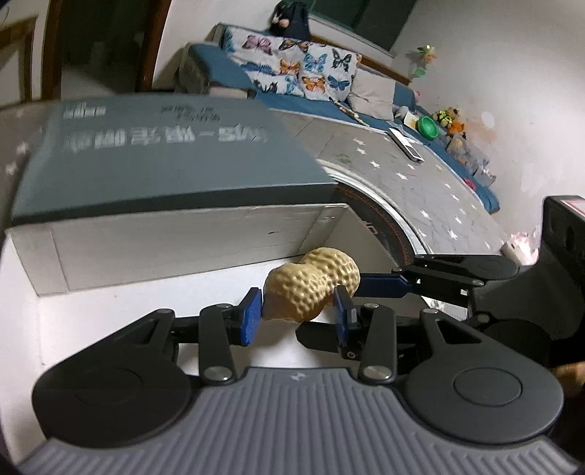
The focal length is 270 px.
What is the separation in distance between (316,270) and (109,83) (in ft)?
8.663

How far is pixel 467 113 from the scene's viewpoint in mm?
2292

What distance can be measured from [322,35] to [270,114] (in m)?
2.641

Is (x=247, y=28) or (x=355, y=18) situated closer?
(x=247, y=28)

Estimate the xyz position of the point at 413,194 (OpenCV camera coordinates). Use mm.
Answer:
(225, -73, 496)

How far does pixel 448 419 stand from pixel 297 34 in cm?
213.3

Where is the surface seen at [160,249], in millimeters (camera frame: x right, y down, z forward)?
(-95, 12, 168)

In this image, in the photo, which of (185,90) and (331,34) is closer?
(185,90)

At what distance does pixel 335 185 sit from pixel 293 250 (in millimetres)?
73

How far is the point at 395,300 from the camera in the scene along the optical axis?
212mm

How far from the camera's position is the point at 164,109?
234mm

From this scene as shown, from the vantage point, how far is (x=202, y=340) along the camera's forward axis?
74 mm

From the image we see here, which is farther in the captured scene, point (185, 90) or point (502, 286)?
point (185, 90)

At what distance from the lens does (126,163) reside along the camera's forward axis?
16.2cm

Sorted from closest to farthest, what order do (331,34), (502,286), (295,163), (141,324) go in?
(141,324)
(502,286)
(295,163)
(331,34)

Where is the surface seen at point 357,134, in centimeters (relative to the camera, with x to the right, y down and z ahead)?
(14.1, -23.4, 61.1)

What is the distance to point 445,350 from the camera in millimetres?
63

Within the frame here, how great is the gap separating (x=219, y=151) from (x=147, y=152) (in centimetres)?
6.3

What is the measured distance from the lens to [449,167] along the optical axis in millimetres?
2057

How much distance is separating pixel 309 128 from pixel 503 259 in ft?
1.455

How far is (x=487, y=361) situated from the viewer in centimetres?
5.4

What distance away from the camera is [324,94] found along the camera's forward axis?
1.907m

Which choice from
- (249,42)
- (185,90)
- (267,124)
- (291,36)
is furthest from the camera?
(291,36)
